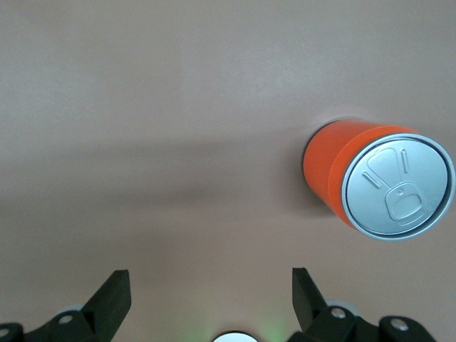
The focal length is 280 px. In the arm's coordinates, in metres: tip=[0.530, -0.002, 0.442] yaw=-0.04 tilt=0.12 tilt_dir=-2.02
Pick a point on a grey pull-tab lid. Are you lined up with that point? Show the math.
Grey pull-tab lid: pixel (397, 187)
Spot straight below the gripper: (232, 154)
Offset right in the picture ~ 0.248 m
Offset up in the picture ~ -0.019 m
Picture right, in the arm's axes = (cos(yaw), sin(yaw)) = (cos(-0.04), sin(-0.04)) = (0.999, -0.040)
Picture up, in the arm's axes = (-sin(yaw), cos(yaw)) = (0.040, 0.999)
Move = offset right * picture right + offset up * picture up = 0.248 * (0.999, -0.040) + (-0.019) * (0.040, 0.999) = (0.247, -0.029) m
Goal = tip + move = (0.530, -0.002) + (0.247, -0.029) = (0.777, -0.031) m
Distance to move = sqrt(0.247**2 + (-0.029)**2) = 0.249 m
Lined up (within 0.02 m)? 0.249 >= 0.02, so no
